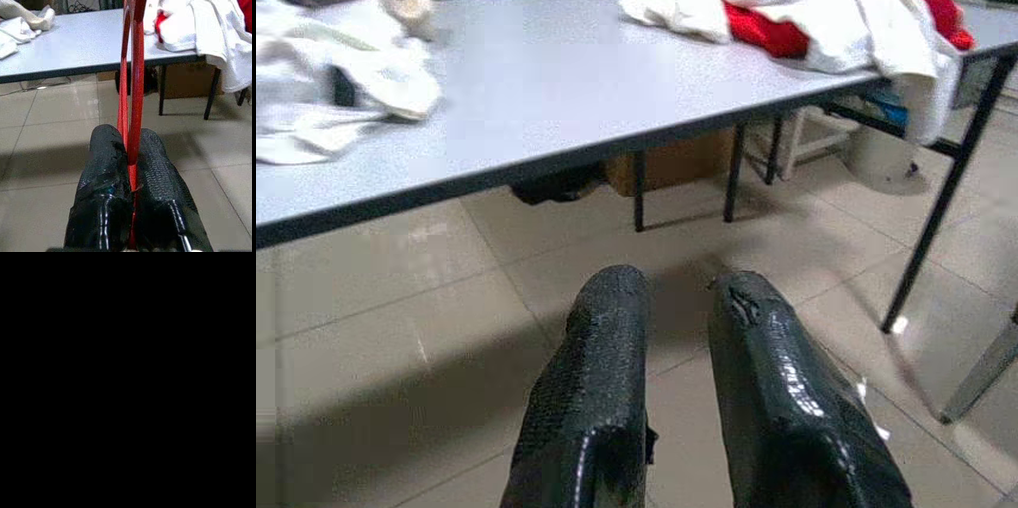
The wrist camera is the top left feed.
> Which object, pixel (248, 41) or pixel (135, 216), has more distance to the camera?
pixel (248, 41)
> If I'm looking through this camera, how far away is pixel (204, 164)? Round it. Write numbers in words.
one hundred sixteen centimetres
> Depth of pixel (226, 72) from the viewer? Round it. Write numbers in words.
fifty-one centimetres
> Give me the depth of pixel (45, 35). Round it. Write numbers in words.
seventy-four centimetres
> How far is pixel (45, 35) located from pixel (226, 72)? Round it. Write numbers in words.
sixty-one centimetres
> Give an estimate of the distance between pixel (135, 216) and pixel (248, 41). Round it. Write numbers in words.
fifty-seven centimetres
